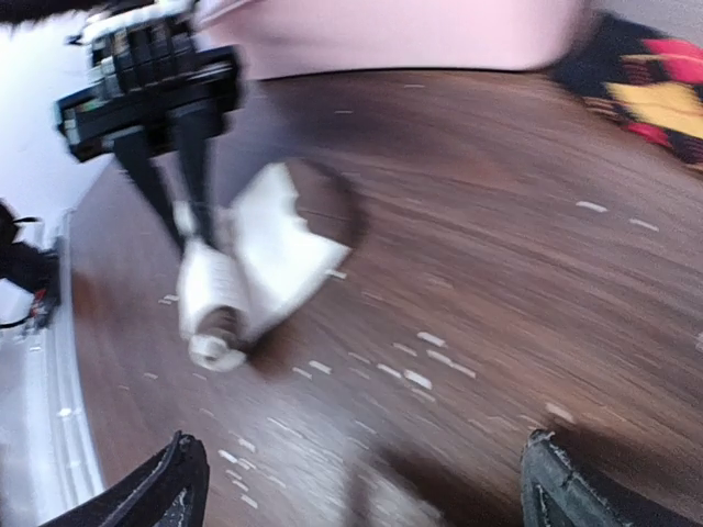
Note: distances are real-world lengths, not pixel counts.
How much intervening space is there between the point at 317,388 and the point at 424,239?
73 millimetres

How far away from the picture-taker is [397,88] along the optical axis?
0.693 feet

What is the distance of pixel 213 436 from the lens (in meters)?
0.151

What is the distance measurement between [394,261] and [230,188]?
148mm

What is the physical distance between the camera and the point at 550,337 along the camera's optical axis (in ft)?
0.355

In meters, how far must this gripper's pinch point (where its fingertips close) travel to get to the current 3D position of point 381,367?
0.044

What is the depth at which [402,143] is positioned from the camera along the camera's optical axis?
0.606ft

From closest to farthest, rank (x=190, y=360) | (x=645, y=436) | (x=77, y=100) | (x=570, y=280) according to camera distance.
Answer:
(x=645, y=436), (x=570, y=280), (x=77, y=100), (x=190, y=360)

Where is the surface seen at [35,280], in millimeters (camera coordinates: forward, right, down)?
(366, -426, 26)

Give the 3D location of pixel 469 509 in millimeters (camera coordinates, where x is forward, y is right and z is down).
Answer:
(93, 35, 76)

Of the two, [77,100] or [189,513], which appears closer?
[189,513]

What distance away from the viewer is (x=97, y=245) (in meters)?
0.349

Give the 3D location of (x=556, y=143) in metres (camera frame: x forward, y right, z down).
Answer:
(0.141, 0.087, -0.051)

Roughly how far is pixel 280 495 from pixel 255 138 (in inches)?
9.29

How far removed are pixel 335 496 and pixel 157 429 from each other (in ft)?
0.383

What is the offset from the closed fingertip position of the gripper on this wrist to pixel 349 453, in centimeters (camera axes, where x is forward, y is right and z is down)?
(2.8, -0.4, 1.4)

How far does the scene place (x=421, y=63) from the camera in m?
0.197

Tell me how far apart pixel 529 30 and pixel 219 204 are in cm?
21.7

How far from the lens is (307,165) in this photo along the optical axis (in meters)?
0.214

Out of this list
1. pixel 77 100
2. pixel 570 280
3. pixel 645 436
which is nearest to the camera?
pixel 645 436

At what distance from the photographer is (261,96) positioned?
30.1 cm

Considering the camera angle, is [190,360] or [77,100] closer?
[77,100]

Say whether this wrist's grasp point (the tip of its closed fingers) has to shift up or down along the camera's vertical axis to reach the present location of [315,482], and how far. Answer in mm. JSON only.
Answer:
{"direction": "down", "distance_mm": 27}

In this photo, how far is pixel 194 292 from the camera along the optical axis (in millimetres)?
156

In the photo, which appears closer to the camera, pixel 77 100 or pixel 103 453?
pixel 77 100

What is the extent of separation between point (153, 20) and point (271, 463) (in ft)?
0.720

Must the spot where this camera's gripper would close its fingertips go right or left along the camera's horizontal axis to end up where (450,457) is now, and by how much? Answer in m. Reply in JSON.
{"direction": "right", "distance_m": 0.028}
